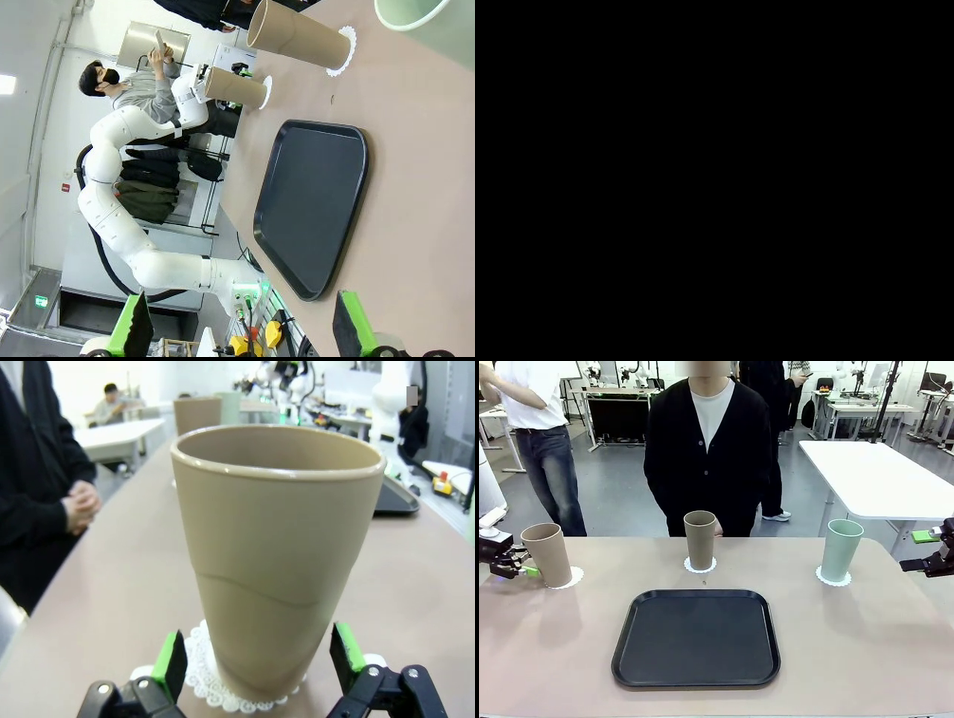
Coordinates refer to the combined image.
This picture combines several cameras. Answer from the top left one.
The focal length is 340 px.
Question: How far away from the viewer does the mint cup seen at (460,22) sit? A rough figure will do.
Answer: About 6 inches from the camera.

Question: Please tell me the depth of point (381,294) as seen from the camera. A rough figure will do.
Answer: Point (381,294) sits about 14 inches away.

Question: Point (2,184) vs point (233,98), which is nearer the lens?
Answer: I'd say point (233,98).

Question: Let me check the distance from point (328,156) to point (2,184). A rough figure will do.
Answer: The distance is about 139 inches.

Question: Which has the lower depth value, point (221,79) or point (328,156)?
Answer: It's point (328,156).

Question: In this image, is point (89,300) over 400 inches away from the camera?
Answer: No

